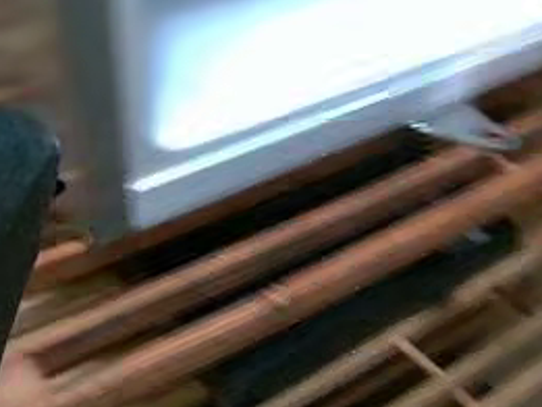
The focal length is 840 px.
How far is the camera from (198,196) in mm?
343

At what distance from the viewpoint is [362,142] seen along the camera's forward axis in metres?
0.386

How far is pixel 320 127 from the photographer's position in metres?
0.369

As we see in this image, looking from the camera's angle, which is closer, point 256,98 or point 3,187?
point 3,187

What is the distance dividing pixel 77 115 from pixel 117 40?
0.033m

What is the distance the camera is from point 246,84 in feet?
1.194

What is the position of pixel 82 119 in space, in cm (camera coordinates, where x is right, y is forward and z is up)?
(-7.2, 32.1, 3.2)

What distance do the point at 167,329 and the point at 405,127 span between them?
0.506 feet

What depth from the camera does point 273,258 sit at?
37.0cm

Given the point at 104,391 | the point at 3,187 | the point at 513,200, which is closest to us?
the point at 3,187

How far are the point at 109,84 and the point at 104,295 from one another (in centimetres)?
9.3

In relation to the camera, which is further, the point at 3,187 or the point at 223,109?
the point at 223,109

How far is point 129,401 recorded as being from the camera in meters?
0.342

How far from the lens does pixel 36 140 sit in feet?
0.306

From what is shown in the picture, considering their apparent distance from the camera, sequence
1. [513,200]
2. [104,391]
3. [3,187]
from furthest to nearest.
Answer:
1. [513,200]
2. [104,391]
3. [3,187]

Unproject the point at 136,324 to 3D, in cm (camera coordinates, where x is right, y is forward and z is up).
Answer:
(-5.4, 34.8, -4.8)

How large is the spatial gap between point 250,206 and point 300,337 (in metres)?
0.061

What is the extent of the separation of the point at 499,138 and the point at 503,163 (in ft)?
0.048

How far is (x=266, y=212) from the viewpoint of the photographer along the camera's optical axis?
0.392m

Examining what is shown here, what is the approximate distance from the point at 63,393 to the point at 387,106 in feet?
0.603

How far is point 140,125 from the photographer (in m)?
0.330

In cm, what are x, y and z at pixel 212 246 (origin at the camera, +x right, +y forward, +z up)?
(-2.5, 37.5, -1.8)
